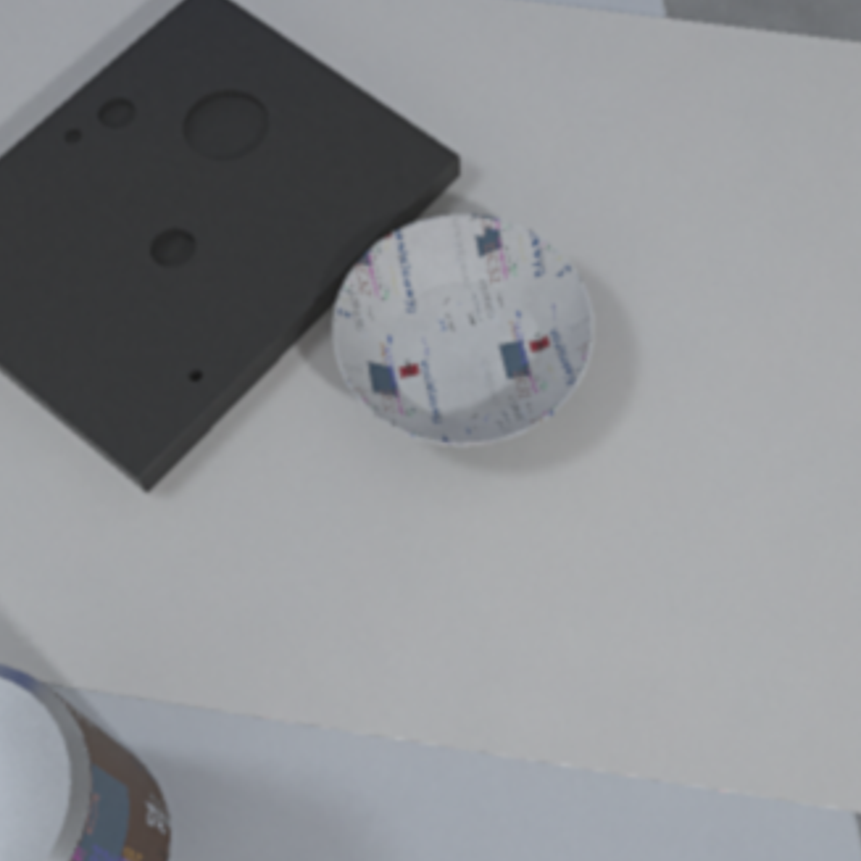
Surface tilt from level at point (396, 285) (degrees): 44
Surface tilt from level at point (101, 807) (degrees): 90
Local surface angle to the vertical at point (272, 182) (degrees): 90
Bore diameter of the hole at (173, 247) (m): 0.018
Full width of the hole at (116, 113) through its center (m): 0.016
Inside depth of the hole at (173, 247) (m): 0.007
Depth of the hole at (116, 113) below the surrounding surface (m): 0.005
